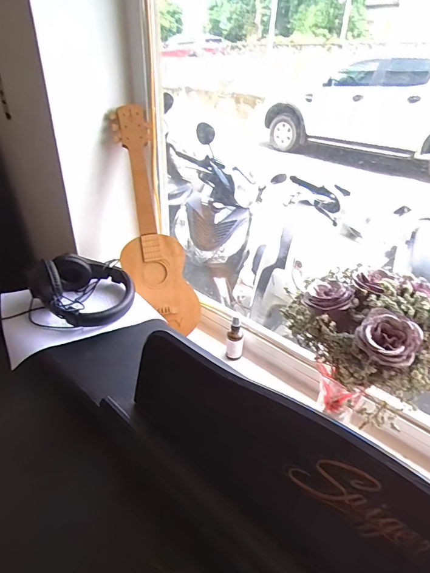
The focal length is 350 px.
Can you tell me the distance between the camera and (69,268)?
29.47 inches

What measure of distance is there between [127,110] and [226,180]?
3.343 feet

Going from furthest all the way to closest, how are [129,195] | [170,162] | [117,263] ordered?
[170,162] → [129,195] → [117,263]

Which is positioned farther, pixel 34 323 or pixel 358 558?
pixel 34 323

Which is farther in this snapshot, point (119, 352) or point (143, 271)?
point (143, 271)

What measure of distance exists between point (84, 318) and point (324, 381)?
42.3cm

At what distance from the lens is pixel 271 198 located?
242.2cm

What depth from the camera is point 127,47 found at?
776 millimetres

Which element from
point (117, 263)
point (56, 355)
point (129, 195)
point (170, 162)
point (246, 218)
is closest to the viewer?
point (56, 355)

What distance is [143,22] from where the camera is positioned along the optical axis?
718mm

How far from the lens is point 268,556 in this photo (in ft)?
1.351

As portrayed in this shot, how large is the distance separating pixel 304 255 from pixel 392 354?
103.9 cm

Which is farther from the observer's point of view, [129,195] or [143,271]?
[129,195]

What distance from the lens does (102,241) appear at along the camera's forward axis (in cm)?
91.4

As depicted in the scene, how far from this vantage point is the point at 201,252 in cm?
172.2

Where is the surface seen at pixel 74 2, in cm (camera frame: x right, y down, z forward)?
(-29.4, -59.5, 73.8)

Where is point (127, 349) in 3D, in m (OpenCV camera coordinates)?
(-0.163, 0.118, 0.662)

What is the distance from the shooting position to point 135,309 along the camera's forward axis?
698mm

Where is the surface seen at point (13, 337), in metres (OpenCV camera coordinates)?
(-0.374, 0.094, 0.653)

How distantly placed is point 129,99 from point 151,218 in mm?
268

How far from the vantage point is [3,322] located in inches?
25.99

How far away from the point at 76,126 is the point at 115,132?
93 mm

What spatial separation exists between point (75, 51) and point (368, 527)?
3.116 feet
